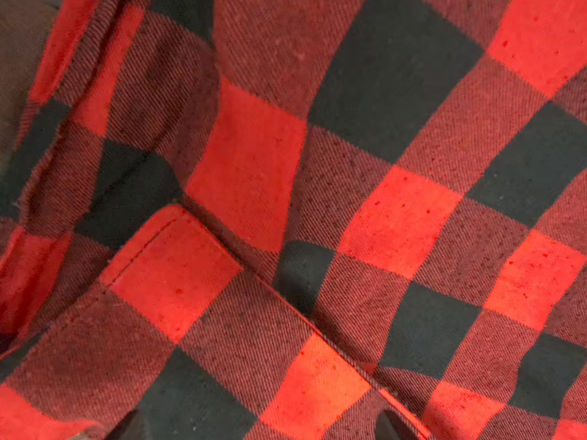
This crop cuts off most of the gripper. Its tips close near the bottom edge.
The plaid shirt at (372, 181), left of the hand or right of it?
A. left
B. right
B
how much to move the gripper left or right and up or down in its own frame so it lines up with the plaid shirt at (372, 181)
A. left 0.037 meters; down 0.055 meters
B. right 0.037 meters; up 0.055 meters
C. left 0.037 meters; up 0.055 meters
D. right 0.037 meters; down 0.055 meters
B
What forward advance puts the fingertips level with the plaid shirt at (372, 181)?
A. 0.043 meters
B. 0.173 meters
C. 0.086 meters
A
